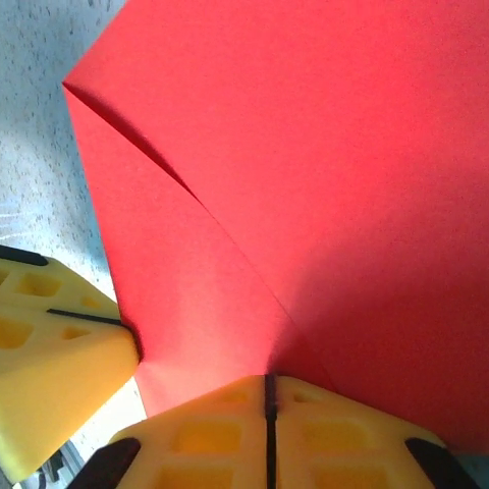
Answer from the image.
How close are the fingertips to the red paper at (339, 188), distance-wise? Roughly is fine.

5 cm from the fingertips.

